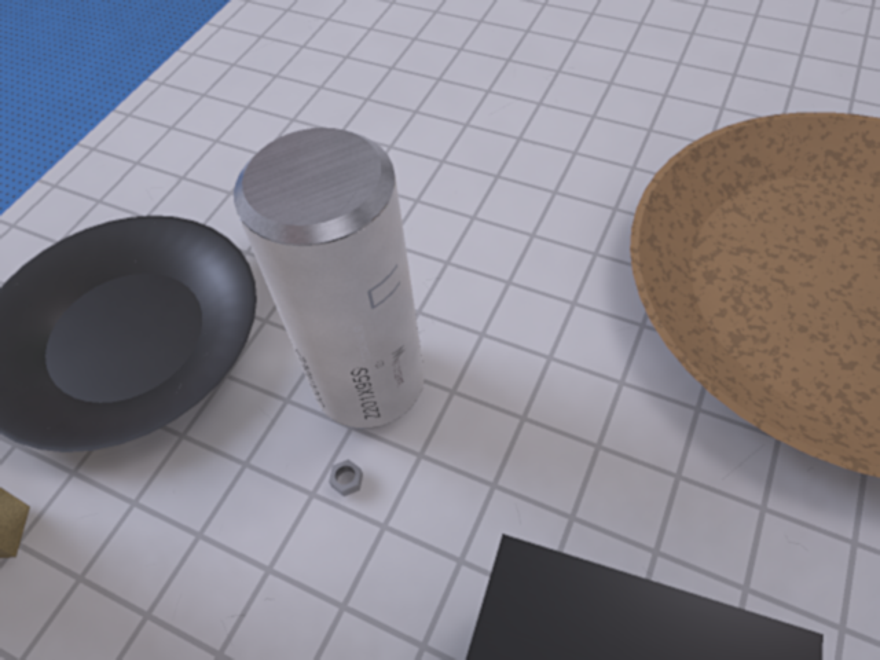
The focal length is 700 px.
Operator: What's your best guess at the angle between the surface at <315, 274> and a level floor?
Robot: 90°
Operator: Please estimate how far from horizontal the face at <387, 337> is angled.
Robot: 90°
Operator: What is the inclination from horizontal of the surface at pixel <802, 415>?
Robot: 28°
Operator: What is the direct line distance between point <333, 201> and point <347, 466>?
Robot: 13 cm
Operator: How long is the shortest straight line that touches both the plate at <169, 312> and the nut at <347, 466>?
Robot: 7 cm
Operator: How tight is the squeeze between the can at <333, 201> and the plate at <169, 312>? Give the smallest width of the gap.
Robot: 3 cm
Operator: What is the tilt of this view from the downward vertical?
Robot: 35°
